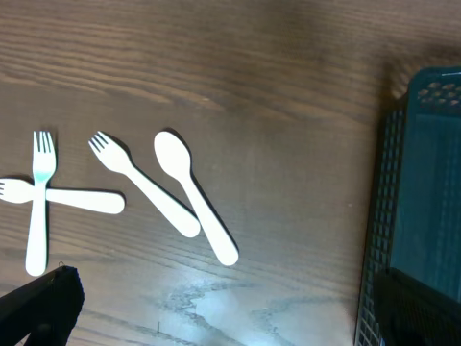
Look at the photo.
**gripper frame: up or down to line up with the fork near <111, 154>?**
down

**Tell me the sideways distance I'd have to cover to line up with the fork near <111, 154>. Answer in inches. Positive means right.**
-4.8

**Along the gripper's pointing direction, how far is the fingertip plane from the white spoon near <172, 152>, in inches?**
9.8

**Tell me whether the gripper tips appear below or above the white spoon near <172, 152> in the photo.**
below

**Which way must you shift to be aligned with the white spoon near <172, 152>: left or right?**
left

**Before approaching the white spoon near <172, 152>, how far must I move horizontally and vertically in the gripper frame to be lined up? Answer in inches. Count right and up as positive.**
(-2.1, -2.3)

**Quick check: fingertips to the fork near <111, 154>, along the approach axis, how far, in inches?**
9.8

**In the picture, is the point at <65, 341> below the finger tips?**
yes

